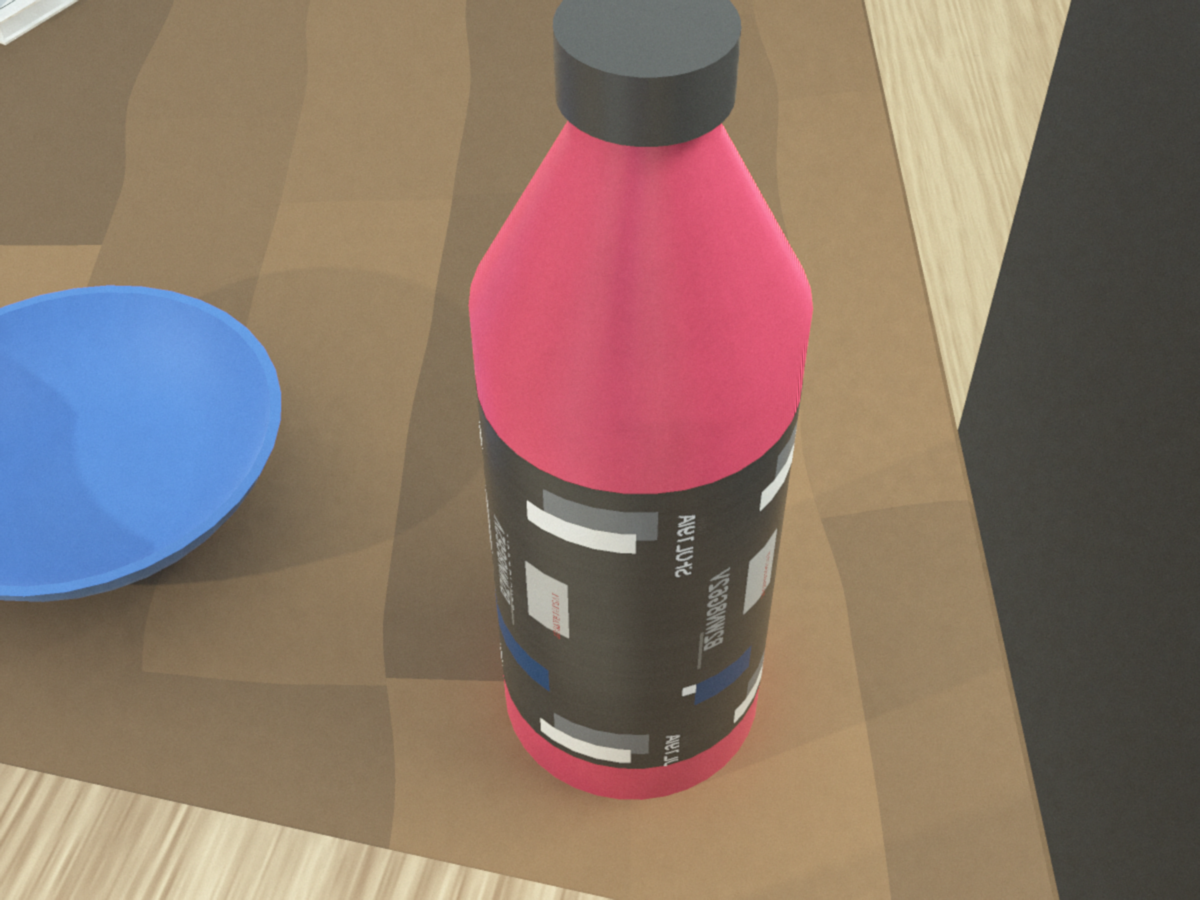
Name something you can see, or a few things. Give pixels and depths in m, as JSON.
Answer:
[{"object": "bottle", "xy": [638, 408], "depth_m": 0.256}]

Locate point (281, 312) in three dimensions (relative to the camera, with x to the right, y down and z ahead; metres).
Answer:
(-0.102, -0.044, 0.473)

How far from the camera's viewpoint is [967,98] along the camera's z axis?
73.85 inches

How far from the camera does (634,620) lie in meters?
0.302

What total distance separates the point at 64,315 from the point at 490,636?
16.5cm

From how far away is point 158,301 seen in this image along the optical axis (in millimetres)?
437

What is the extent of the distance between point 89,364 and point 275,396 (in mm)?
72

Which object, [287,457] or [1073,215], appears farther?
[1073,215]

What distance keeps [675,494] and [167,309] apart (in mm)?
223

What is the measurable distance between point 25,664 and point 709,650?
0.611 feet

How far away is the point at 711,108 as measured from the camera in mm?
234

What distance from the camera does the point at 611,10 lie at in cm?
23.7

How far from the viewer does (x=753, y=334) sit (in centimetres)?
25.8

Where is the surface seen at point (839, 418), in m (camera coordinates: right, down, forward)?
(0.072, -0.009, 0.441)

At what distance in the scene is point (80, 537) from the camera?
407 mm

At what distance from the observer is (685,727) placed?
337mm

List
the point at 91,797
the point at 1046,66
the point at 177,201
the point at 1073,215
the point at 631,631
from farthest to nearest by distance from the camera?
the point at 1046,66 → the point at 1073,215 → the point at 177,201 → the point at 91,797 → the point at 631,631

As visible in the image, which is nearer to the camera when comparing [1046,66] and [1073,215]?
[1073,215]
